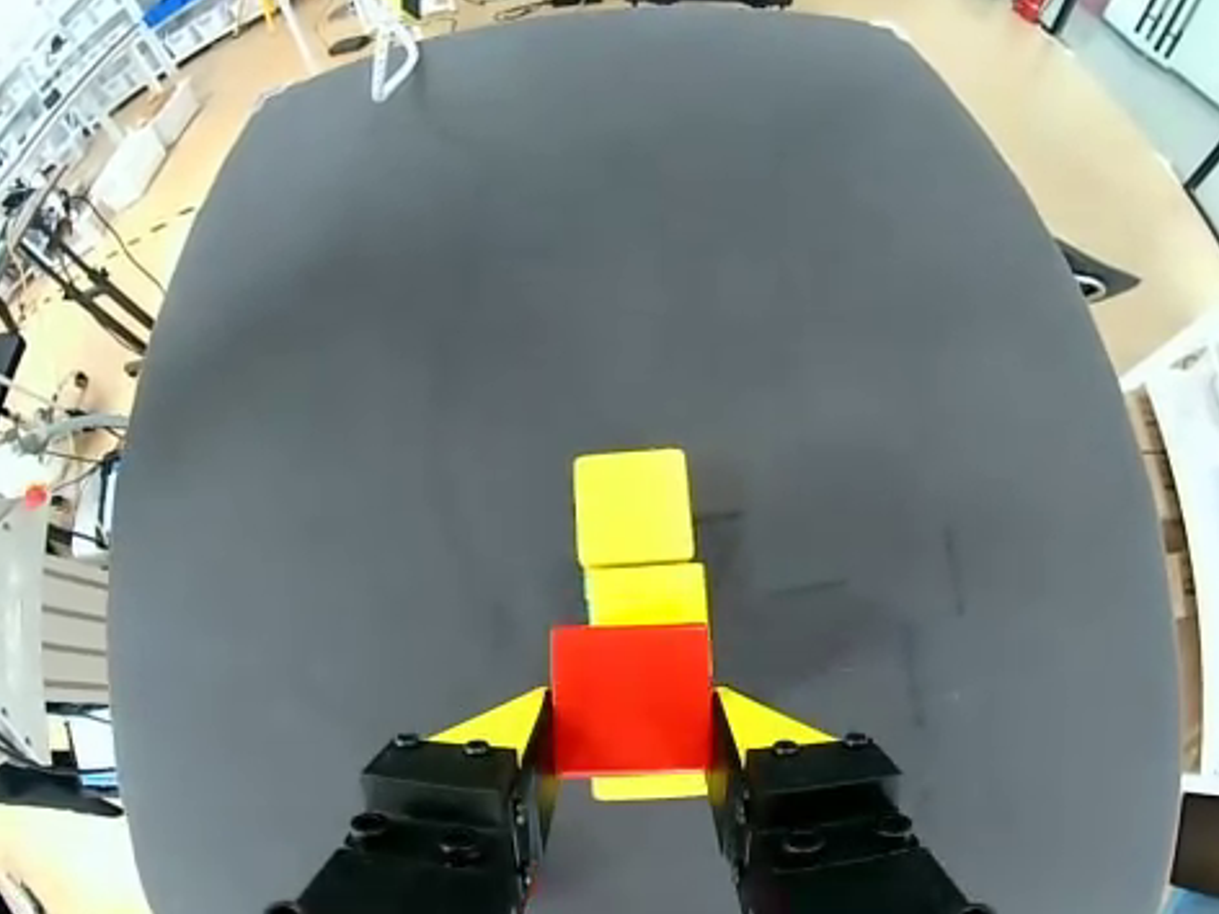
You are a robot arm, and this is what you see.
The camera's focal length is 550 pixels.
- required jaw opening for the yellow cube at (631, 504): 3.0 centimeters.
